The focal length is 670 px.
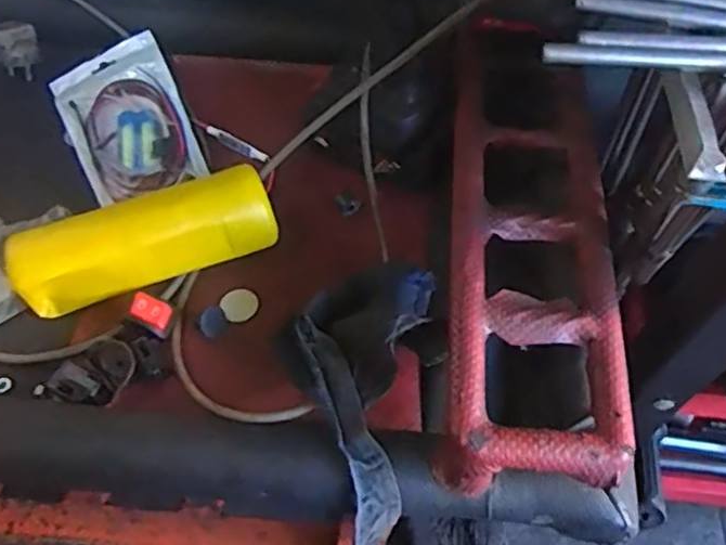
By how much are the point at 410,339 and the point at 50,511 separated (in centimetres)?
38.1

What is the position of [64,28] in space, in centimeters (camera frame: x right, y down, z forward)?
(-26.7, -22.0, 61.5)

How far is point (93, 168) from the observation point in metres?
0.559

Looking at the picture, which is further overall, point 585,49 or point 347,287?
point 347,287

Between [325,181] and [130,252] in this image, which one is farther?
[325,181]

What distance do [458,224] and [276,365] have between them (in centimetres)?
15.8

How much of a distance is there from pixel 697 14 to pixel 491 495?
0.948 ft

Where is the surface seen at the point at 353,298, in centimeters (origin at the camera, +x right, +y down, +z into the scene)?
(-0.6, 1.8, 46.5)

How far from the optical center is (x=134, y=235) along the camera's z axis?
45.2cm

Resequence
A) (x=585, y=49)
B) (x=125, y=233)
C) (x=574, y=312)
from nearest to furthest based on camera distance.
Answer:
(x=585, y=49)
(x=574, y=312)
(x=125, y=233)

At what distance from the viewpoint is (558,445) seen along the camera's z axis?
0.352 m

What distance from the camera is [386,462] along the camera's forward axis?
15.36 inches

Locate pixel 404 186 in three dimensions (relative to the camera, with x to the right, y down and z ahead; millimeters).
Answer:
(34, -69, 531)

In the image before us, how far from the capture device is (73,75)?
596 mm

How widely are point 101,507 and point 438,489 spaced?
1.145 ft

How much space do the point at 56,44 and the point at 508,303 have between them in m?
0.474

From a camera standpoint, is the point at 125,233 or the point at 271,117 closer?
the point at 125,233

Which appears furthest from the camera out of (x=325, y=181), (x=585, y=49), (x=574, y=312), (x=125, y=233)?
(x=325, y=181)

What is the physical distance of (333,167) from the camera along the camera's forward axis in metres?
0.563

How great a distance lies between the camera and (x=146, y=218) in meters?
0.457

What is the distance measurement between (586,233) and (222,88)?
354 mm

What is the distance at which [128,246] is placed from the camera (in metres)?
0.452

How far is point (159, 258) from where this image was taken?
46.6 cm
